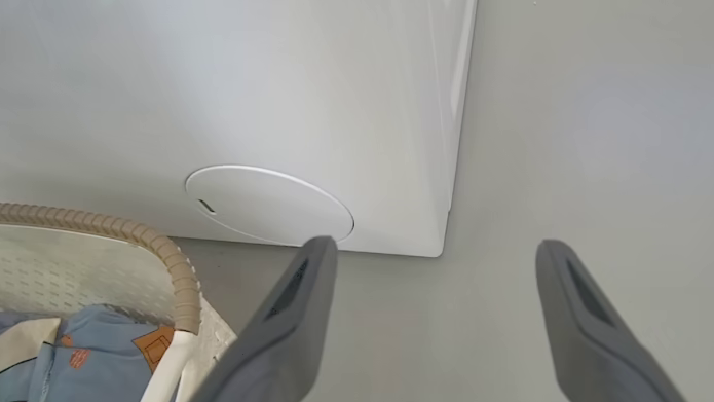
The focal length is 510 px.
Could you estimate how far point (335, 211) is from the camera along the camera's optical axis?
0.311 m

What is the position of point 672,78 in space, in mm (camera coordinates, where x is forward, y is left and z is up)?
(403, -272, 105)

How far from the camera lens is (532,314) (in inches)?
13.12

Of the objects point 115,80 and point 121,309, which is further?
point 121,309

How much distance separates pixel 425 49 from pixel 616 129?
0.266 metres

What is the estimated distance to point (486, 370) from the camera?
323 mm

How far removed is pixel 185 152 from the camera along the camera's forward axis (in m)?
0.285

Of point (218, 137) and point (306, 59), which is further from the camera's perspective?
point (218, 137)

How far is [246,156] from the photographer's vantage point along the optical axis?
10.86 inches

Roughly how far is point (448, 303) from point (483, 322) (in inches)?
1.05

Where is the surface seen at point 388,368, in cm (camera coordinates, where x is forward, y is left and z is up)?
(33.8, -2.2, -11.0)

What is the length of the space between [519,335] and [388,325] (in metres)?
0.088

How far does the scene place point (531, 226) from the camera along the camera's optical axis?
1.195 ft

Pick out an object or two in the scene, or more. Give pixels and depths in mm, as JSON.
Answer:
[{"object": "basket", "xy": [174, 262], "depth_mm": 254}, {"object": "round white cover", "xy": [268, 203], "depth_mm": 319}]

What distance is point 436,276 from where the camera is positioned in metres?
0.362

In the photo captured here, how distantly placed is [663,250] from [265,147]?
276 millimetres

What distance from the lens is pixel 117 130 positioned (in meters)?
0.278

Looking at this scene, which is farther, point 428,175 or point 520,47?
point 520,47
